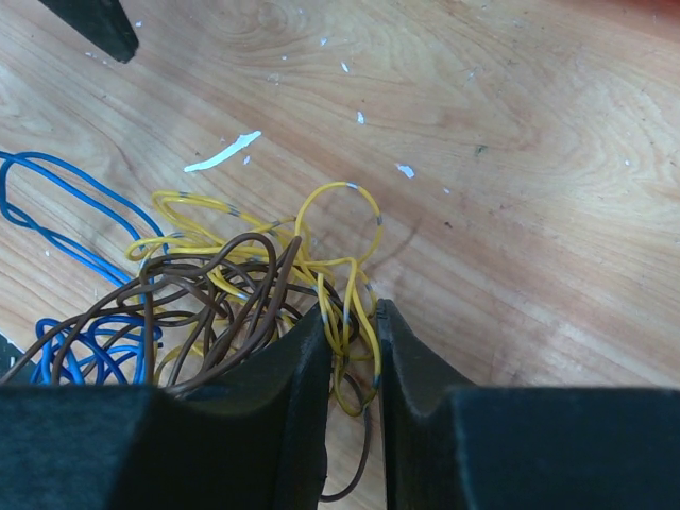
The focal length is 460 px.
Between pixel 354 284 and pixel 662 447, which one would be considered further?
pixel 354 284

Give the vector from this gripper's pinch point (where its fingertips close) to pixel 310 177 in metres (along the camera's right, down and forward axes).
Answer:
(-0.016, -0.047, 0.017)

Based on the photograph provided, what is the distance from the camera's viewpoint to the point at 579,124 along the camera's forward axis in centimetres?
14.2

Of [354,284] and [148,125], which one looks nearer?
[354,284]

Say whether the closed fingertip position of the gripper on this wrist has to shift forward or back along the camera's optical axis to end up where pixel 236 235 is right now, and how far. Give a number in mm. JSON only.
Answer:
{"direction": "forward", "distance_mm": 22}

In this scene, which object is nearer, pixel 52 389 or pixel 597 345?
pixel 52 389

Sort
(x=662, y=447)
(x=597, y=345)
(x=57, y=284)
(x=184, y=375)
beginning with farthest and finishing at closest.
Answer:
(x=57, y=284) > (x=184, y=375) > (x=597, y=345) > (x=662, y=447)

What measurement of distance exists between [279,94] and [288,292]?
7.5 cm

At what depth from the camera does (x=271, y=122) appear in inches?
6.84

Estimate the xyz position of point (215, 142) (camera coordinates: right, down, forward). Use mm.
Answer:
(-48, -43, 180)

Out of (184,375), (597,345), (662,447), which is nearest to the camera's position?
(662,447)

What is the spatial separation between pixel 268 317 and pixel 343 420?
0.145ft

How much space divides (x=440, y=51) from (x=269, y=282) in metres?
0.100

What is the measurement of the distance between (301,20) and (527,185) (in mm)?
106

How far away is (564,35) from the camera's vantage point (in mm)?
147

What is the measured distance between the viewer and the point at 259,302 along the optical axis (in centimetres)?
15.2

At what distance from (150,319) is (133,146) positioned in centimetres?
7.7

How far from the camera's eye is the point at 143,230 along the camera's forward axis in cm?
18.4

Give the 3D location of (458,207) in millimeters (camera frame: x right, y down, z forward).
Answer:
(40, -16, 150)

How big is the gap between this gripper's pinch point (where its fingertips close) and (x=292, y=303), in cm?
2.5

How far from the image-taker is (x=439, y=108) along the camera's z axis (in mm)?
156

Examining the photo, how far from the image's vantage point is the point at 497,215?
14.6 centimetres

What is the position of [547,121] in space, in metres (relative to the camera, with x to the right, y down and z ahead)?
(0.069, -0.044, 0.145)

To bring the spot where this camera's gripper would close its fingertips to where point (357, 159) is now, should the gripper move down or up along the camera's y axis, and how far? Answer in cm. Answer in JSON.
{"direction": "up", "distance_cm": 5.2}

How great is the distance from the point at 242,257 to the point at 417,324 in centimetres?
6.7

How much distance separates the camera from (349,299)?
0.493 feet

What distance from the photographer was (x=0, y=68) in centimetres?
21.7
